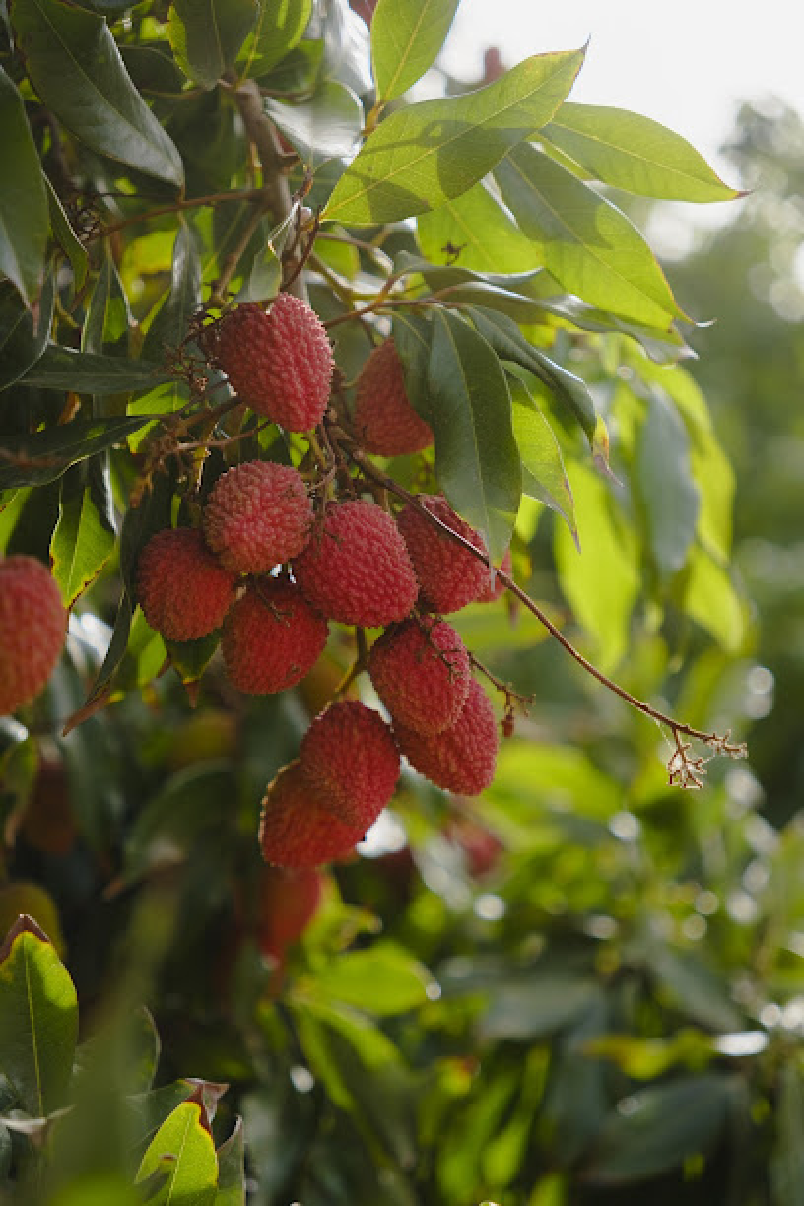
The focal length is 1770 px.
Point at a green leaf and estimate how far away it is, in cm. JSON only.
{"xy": [448, 142], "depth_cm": 47.1}
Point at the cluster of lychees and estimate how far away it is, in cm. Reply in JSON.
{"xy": [324, 582], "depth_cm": 46.3}
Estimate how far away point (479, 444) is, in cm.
47.5
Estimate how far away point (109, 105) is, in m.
0.462
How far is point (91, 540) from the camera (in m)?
0.494
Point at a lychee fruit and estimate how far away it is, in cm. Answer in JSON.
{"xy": [276, 359], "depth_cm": 44.8}
